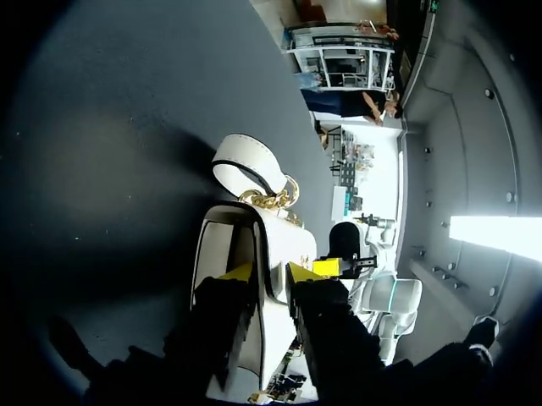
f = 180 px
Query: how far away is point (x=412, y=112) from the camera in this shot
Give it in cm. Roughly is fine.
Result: The distance from the camera to point (x=412, y=112) is 375 cm.
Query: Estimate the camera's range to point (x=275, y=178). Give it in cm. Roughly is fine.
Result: Relative to the camera, point (x=275, y=178) sits at a depth of 12 cm.
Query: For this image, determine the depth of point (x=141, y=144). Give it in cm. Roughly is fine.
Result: In camera coordinates, point (x=141, y=144) has a depth of 7 cm.
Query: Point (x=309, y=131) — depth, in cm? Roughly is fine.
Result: The camera is separated from point (x=309, y=131) by 44 cm.
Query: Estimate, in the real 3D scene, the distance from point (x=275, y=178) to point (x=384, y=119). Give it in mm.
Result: distance from point (x=275, y=178) to point (x=384, y=119) is roughly 6088 mm
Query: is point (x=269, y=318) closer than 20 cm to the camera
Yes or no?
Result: yes
